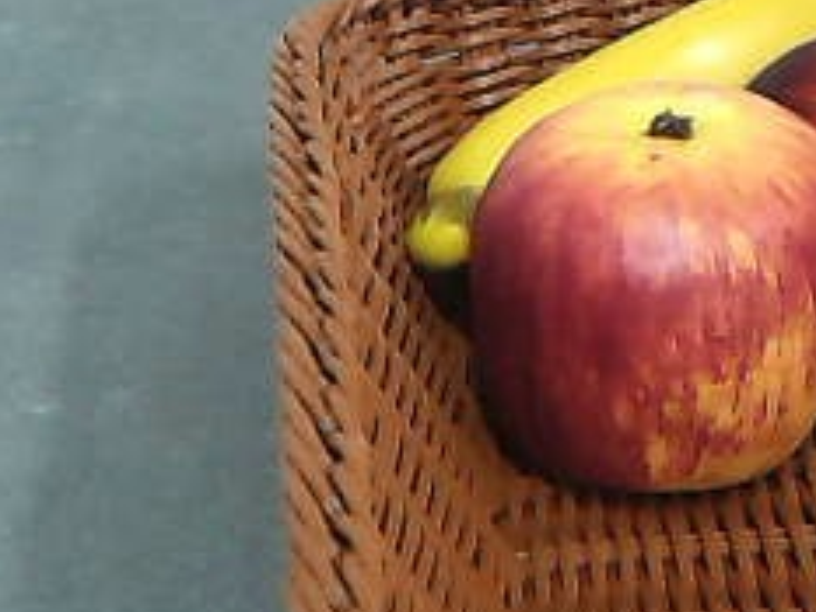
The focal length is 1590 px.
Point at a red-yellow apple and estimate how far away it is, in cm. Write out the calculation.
Location: (670, 253)
Endpoints: (667, 85), (667, 491)
Apparent size = 491 − 85 = 406 px
True size ≈ 7.4 cm
Depth = focal length × true size / apparent size = 1590 × 7.4 / 406 = 29.0 cm
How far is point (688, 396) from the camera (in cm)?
27.4
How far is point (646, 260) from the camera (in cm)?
26.7
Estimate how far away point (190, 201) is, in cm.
44.8
